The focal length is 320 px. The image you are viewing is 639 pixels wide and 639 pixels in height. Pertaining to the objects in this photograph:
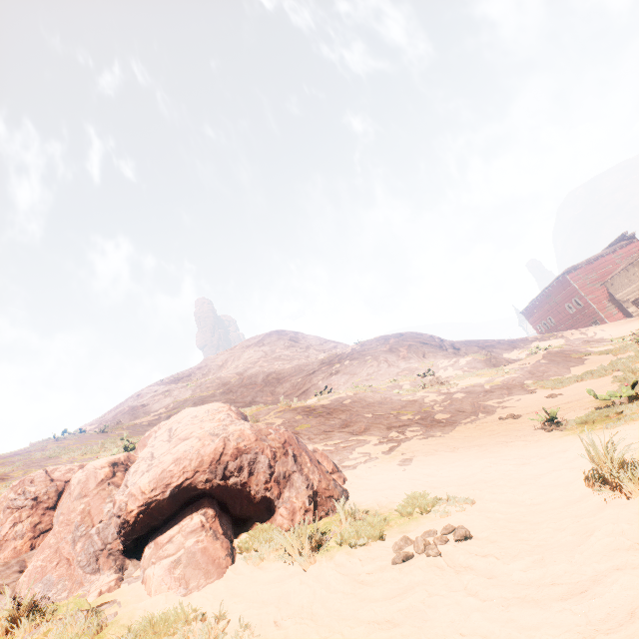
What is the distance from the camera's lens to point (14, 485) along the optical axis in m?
5.36

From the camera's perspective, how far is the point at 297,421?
10539 mm

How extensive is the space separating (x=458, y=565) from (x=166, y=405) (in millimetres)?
29366

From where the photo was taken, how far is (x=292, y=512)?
470 centimetres

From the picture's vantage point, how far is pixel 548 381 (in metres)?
13.0

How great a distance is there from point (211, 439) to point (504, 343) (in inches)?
1402

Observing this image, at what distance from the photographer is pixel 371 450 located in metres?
7.83

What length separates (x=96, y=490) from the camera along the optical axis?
5.04 metres

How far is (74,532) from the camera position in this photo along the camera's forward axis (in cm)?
449

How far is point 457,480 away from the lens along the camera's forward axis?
4926mm

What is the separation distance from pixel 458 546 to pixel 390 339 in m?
26.3

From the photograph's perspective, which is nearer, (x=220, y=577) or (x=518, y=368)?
(x=220, y=577)

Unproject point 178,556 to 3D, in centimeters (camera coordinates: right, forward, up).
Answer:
(-177, 399, -296)

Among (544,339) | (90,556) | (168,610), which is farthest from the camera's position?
(544,339)

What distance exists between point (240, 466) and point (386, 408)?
7946mm

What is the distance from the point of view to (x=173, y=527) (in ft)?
14.5

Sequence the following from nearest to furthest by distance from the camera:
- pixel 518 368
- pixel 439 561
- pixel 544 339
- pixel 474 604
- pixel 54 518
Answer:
1. pixel 474 604
2. pixel 439 561
3. pixel 54 518
4. pixel 518 368
5. pixel 544 339

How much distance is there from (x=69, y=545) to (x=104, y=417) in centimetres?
3023

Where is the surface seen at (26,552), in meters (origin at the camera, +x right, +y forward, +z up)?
(-4.39, 4.78, -3.49)

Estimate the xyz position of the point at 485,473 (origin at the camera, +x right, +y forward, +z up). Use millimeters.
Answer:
(2528, 4859, -2346)

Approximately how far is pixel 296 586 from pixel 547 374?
15.1m

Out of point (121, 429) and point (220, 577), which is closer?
point (220, 577)

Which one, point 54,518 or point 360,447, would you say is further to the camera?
point 360,447
